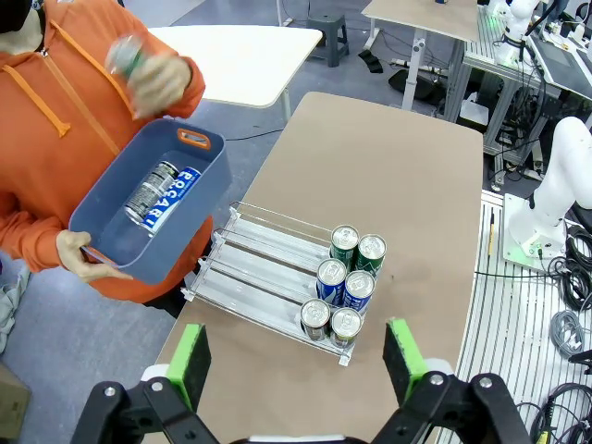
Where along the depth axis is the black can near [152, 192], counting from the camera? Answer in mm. 568 mm
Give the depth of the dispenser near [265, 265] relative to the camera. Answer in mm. 734 mm
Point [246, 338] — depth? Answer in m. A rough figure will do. 0.66 m
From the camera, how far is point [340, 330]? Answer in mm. 532 mm
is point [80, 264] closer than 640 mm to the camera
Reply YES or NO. YES
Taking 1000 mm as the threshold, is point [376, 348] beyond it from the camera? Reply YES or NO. NO
